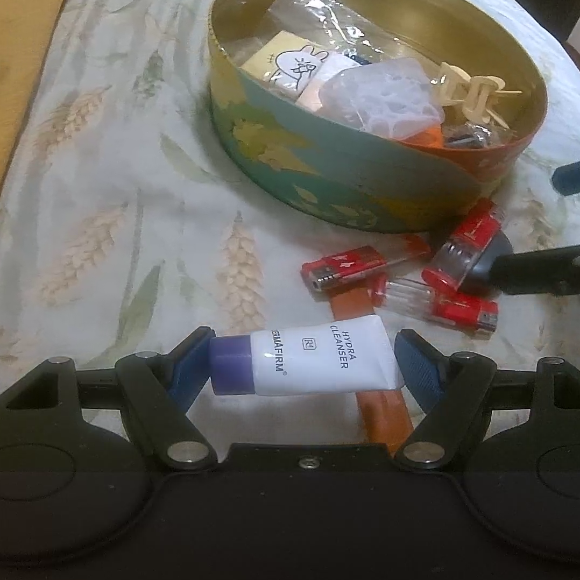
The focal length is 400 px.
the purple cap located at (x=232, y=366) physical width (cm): 1.5
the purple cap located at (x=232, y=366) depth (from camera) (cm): 13.1
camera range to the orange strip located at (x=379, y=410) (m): 0.190
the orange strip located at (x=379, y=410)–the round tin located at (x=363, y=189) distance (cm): 12.6
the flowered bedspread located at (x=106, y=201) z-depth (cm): 23.4
